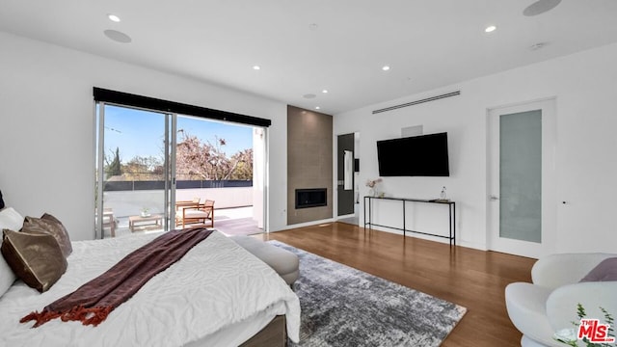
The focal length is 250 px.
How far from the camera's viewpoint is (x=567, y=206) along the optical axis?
3361 millimetres

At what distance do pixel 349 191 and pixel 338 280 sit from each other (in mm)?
4841

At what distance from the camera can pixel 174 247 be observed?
2.06m

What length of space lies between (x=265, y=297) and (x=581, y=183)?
4.28m

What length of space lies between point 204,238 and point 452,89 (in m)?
4.72

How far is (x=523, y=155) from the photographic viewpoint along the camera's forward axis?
386 cm

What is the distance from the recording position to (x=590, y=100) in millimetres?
3229

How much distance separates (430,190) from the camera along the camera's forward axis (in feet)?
15.9

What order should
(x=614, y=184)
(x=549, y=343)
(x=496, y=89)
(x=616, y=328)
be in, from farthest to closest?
(x=496, y=89) → (x=614, y=184) → (x=549, y=343) → (x=616, y=328)

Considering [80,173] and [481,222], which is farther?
[481,222]

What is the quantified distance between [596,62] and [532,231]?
2398mm

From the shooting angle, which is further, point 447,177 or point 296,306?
point 447,177

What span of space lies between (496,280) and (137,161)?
5.24 meters

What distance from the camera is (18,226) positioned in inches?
70.2

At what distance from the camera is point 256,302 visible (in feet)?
4.70

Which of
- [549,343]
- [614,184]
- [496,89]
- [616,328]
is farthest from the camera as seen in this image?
[496,89]

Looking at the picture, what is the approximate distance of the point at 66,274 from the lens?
1597 millimetres

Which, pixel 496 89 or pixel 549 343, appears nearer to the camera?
pixel 549 343

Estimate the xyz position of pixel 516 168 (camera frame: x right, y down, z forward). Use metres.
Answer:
(3.26, -0.08, 3.92)

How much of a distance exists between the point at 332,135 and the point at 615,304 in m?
5.94

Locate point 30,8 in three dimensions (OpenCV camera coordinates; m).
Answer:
(-2.79, -1.66, 2.51)

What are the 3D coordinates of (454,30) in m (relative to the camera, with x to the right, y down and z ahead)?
(1.65, -1.62, 2.83)

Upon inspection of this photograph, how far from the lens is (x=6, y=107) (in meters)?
2.97
